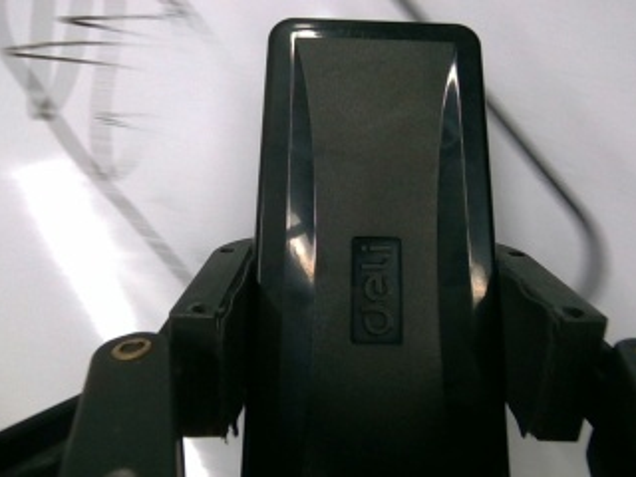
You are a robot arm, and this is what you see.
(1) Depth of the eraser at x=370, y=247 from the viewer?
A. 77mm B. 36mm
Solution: A
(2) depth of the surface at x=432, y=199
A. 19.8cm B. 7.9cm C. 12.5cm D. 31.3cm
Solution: B
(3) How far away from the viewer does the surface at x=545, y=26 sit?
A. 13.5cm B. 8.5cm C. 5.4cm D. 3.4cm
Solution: A
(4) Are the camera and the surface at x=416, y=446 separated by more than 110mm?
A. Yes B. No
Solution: B
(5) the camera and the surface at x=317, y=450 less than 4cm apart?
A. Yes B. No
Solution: B
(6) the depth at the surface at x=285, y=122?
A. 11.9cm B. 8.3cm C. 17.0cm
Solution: B
